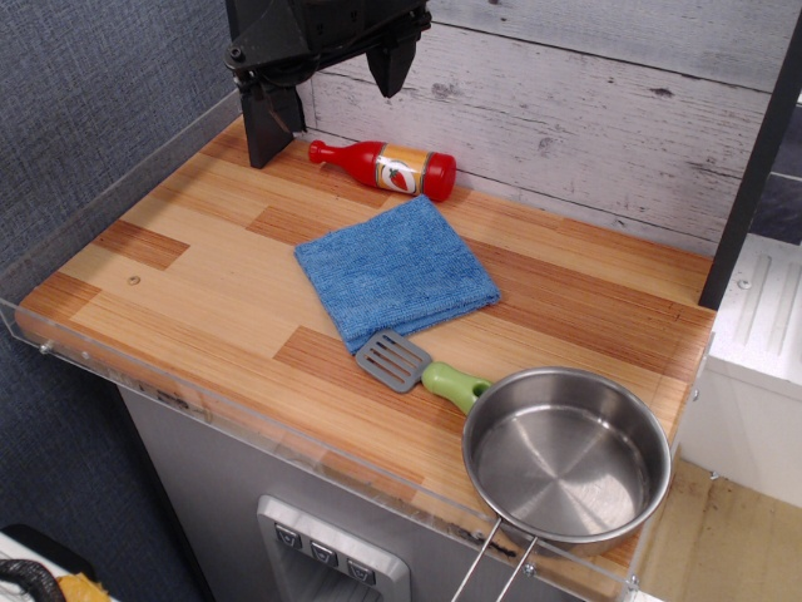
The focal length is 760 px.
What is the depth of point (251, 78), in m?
0.367
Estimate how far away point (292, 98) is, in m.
0.377
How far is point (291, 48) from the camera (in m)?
0.357
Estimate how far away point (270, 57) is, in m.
0.356
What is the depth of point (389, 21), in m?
0.364
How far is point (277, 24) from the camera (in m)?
0.360
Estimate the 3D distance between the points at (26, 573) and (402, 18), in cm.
28.8
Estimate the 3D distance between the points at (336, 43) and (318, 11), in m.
0.028
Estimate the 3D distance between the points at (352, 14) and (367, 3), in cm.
2.6
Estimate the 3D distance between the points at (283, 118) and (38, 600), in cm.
24.5
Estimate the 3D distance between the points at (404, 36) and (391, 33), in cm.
0.8
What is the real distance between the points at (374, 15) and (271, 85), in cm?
5.9
